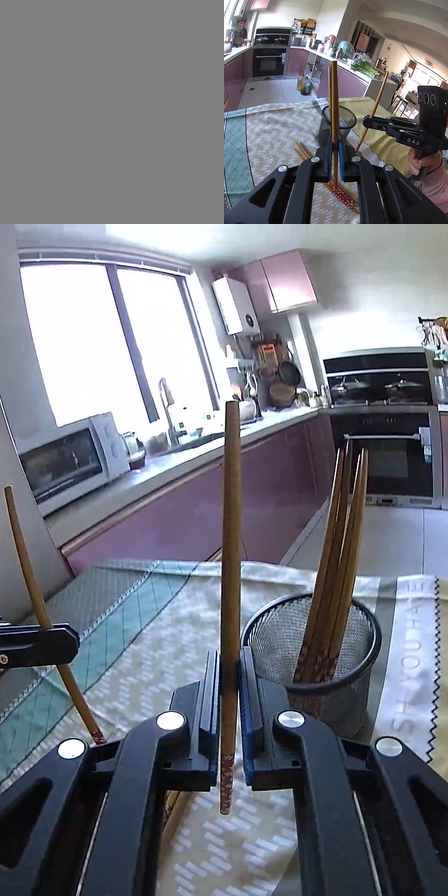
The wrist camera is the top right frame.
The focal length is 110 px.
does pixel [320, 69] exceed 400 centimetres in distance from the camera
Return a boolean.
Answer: false
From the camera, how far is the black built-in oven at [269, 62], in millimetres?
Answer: The black built-in oven at [269, 62] sits about 1769 millimetres away.
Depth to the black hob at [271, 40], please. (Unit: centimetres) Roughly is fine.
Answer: Somewhere near 162 centimetres.
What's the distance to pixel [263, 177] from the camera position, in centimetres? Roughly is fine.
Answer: About 16 centimetres.
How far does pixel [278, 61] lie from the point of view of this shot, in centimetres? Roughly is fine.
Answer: It's roughly 187 centimetres from the lens.
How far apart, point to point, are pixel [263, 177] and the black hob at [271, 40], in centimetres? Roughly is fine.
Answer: It comes to 260 centimetres.
